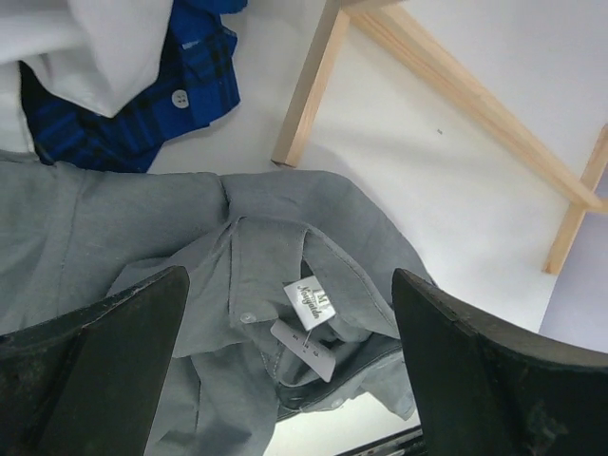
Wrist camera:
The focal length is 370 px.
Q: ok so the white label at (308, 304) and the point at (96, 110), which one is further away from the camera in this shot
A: the white label at (308, 304)
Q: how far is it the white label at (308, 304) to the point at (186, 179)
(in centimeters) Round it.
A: about 11 cm
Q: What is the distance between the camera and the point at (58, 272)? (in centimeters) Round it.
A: about 19 cm
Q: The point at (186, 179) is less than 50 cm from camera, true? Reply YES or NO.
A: YES
